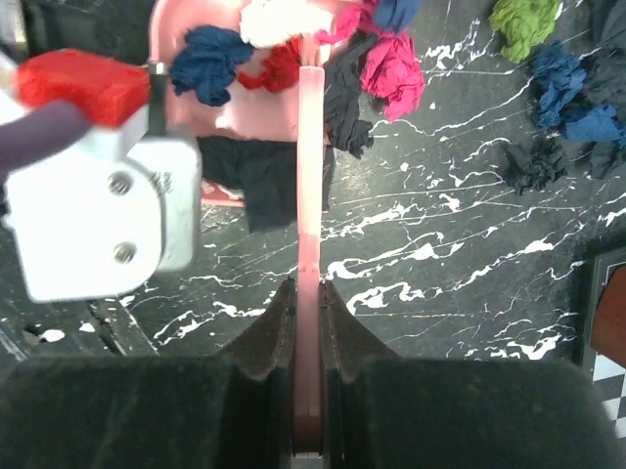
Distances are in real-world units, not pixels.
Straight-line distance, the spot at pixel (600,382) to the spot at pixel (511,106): 0.317 meters.
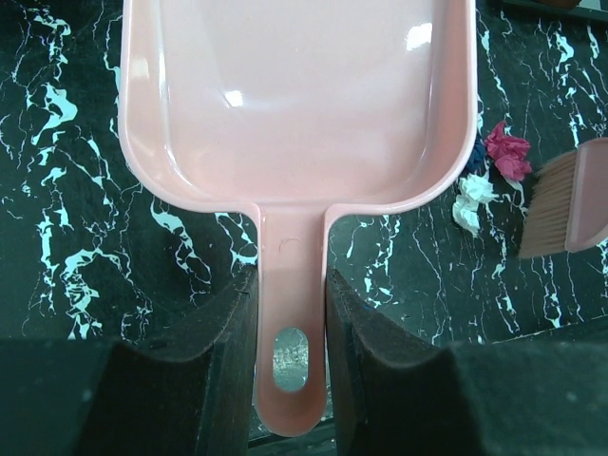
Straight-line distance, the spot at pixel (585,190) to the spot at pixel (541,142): 0.123 meters.
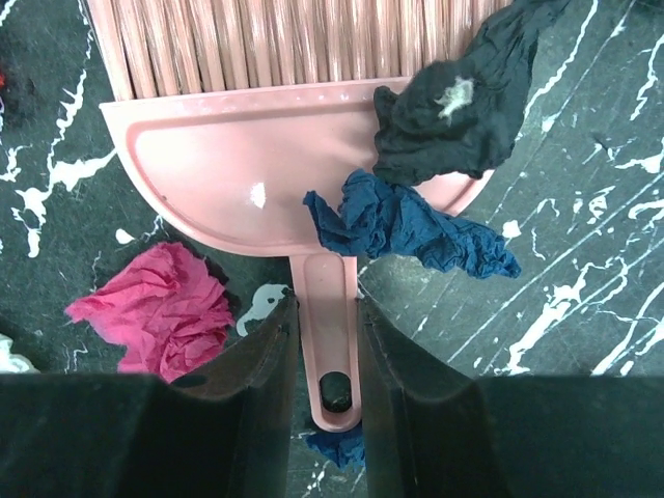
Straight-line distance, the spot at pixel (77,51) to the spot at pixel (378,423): 0.134 meters.
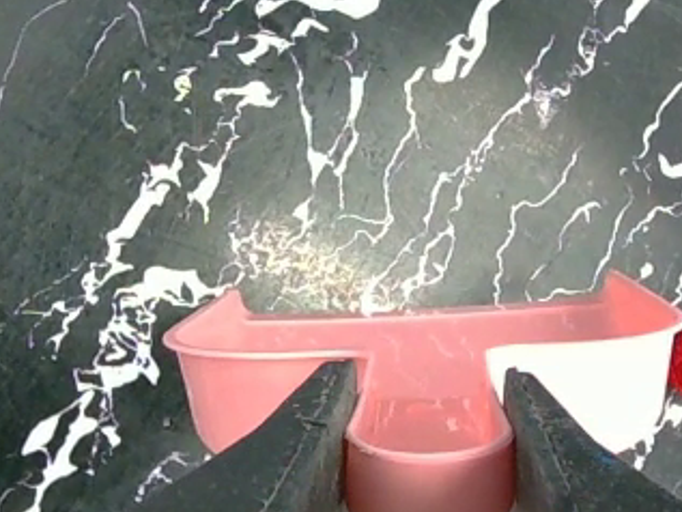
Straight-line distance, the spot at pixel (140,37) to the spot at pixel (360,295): 0.125 meters.
